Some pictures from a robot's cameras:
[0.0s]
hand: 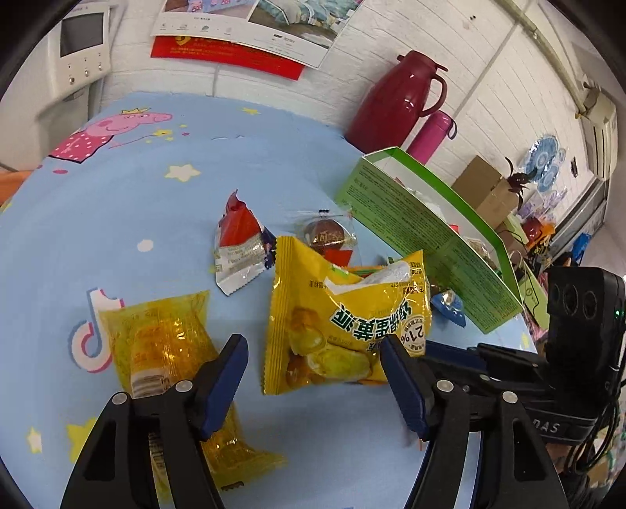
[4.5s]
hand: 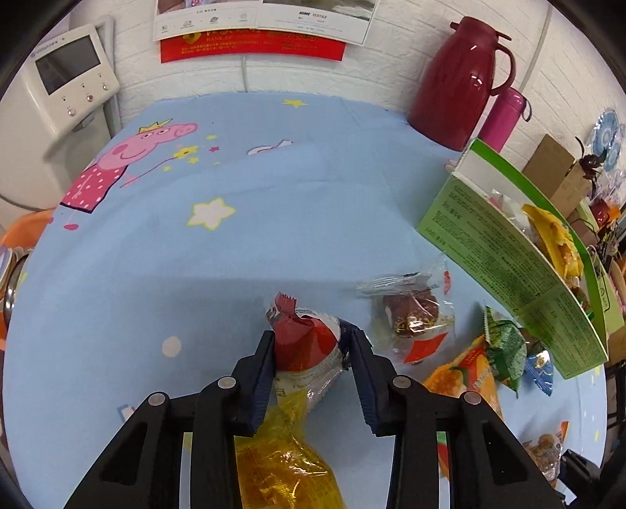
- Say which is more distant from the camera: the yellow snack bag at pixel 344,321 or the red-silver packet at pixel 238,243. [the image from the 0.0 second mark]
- the red-silver packet
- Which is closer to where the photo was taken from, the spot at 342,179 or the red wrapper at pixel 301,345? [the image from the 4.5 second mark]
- the red wrapper at pixel 301,345
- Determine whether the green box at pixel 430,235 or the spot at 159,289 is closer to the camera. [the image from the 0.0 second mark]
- the spot at 159,289
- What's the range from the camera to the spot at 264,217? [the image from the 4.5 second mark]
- 18.6 cm
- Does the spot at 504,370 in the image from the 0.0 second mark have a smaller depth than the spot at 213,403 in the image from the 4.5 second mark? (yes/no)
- no
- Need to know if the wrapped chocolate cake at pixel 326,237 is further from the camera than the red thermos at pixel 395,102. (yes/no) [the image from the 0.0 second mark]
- no
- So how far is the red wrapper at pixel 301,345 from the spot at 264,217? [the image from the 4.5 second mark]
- 12.2 cm
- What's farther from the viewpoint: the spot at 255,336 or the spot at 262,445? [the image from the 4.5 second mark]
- the spot at 255,336
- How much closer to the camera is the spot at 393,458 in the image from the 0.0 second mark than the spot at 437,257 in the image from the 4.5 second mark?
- 6.7 cm
